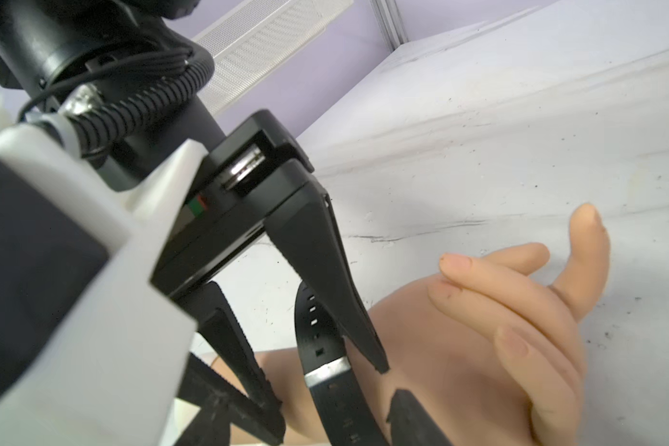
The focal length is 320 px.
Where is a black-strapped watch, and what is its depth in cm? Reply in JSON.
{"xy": [355, 436], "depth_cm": 13.4}
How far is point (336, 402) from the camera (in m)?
0.135
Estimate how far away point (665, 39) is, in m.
0.282
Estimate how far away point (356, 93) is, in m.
0.643
